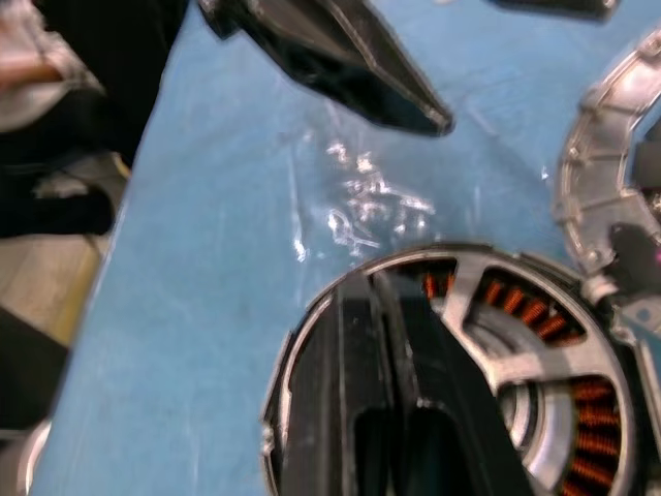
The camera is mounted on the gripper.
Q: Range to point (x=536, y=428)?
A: 10.1 cm
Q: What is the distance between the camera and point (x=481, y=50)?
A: 22.9 cm
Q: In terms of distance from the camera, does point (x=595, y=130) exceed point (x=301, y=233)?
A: no
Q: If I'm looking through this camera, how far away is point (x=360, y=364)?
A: 6.4 cm
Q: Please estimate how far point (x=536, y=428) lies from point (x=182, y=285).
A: 14.4 cm
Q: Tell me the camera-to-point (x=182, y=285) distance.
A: 18.1 cm
